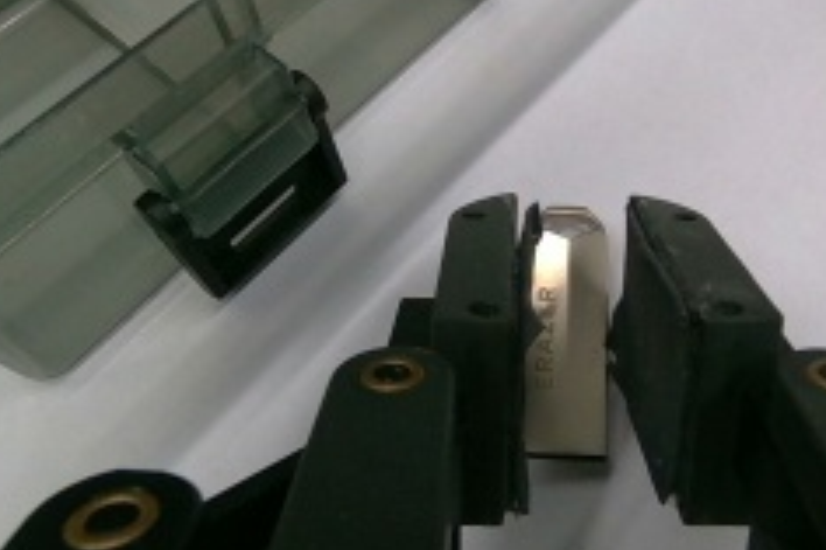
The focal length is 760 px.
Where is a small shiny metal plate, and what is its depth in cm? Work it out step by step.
Pixel: (568, 264)
Opposite edges: (567, 208), (567, 457)
Apparent size = 457 − 208 = 249 px
True size ≈ 3.3 cm
Depth = focal length × true size ÷ apparent size = 760 × 3.3 ÷ 249 = 10.1 cm
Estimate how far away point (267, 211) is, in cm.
10.6
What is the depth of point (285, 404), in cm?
10.7
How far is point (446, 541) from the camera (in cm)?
5.1
